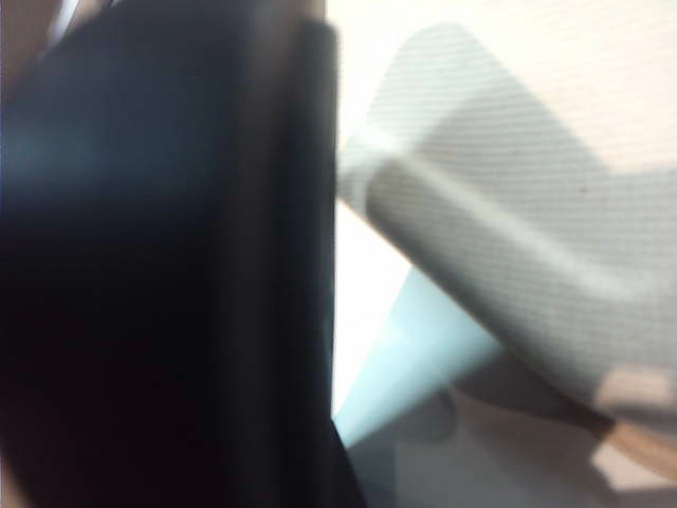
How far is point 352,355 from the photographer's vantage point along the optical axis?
0.169 metres

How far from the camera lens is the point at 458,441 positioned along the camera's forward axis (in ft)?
0.437

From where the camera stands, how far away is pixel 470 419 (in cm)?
13.1

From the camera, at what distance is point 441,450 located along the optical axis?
0.449 ft
